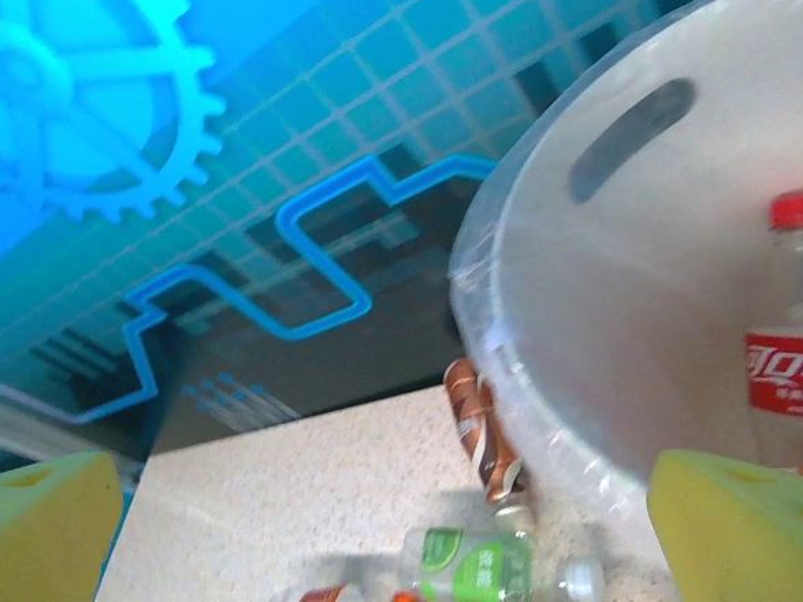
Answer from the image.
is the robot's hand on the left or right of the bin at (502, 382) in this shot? left
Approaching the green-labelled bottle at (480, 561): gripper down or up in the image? down
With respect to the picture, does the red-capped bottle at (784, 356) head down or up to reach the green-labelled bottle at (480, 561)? down
